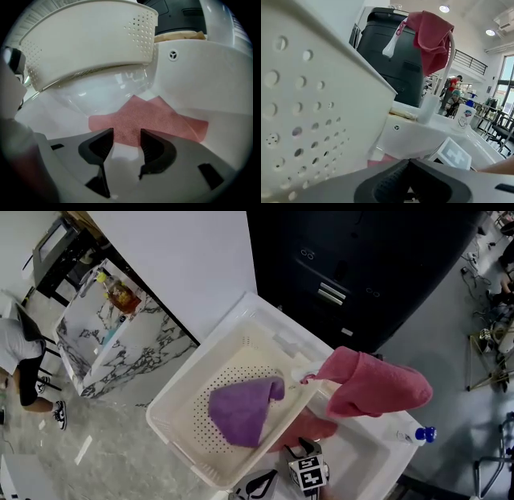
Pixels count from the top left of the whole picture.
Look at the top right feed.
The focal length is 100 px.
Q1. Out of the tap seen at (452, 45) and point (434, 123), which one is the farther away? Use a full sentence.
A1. Given the tap seen at (452, 45) and point (434, 123), the farther one from the lens is point (434, 123).

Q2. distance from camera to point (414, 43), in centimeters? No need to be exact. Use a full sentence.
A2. Along the camera's viewing axis, point (414, 43) is 27 cm out.

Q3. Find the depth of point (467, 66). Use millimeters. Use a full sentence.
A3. Seen from the camera, point (467, 66) lies at a depth of 4184 mm.

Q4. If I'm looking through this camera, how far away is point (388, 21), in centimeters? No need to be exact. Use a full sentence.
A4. Point (388, 21) is at a depth of 55 cm.

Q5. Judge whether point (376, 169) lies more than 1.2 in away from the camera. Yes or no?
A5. yes

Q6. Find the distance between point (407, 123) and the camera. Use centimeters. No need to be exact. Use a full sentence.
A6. The range from the camera to point (407, 123) is 32 cm.

